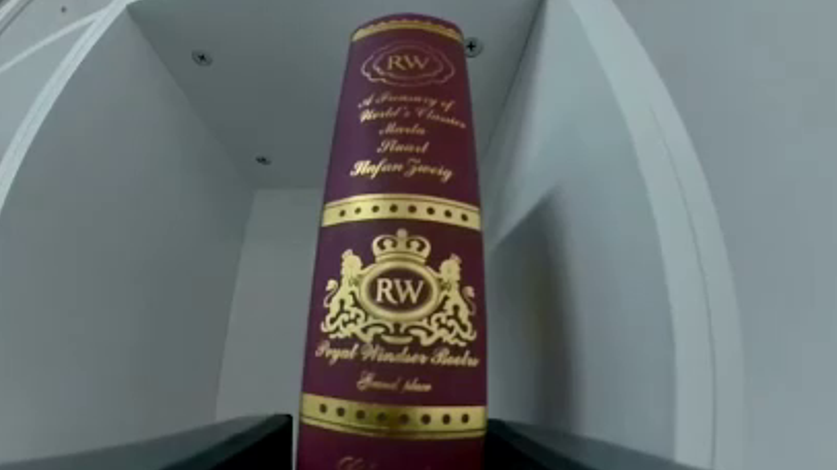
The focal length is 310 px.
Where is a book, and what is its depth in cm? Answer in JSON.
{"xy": [400, 365], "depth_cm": 7.1}
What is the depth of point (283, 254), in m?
0.33
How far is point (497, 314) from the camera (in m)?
0.21
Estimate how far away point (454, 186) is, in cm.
9.4
